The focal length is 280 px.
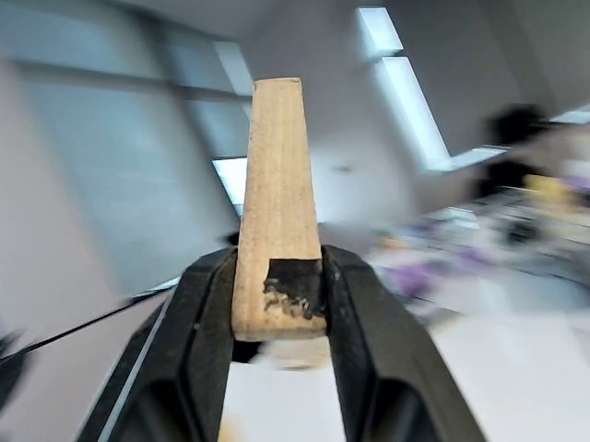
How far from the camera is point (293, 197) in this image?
10.7 cm

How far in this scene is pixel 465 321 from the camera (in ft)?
1.998

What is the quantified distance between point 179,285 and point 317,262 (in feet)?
0.134

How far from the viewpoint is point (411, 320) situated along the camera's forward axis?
0.060m

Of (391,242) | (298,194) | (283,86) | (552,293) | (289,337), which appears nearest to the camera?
(289,337)

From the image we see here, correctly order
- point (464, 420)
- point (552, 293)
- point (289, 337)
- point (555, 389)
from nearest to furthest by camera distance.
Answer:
1. point (464, 420)
2. point (289, 337)
3. point (555, 389)
4. point (552, 293)

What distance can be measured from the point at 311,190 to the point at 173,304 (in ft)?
0.217

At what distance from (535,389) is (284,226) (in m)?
0.495

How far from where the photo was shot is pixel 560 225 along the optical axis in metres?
0.794

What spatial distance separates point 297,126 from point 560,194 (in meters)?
0.990

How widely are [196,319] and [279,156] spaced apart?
0.272 ft

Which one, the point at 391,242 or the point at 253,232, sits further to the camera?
the point at 391,242

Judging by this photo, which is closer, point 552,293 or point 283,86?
point 283,86

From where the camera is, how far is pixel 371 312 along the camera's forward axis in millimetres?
61

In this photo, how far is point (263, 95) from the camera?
0.150 meters

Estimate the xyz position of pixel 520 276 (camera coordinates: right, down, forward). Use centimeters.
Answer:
(58.6, 10.0, 70.8)

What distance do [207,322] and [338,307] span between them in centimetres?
3.3

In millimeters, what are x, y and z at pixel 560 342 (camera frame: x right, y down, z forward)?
(441, 170, 448)

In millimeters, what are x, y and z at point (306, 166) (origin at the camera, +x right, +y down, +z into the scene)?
(8, -30, 118)

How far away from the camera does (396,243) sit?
36.97 inches

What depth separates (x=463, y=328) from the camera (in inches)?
23.18

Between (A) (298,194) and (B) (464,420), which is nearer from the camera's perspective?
(B) (464,420)

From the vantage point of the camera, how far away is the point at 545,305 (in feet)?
1.839
